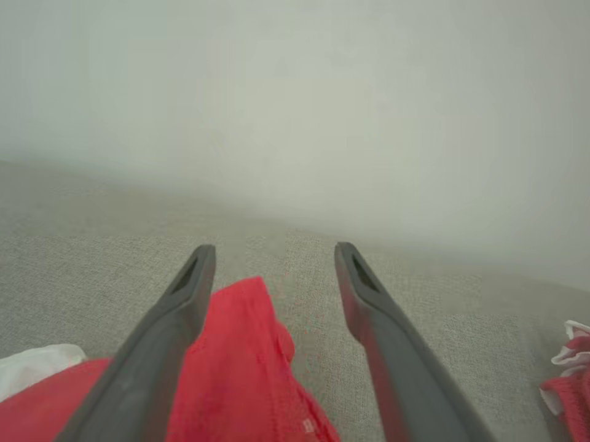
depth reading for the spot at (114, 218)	30.9 cm.
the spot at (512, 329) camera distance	23.8 cm.
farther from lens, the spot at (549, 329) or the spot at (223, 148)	The spot at (223, 148).
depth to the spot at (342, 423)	16.8 cm.
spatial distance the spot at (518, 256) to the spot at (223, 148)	43.9 cm.
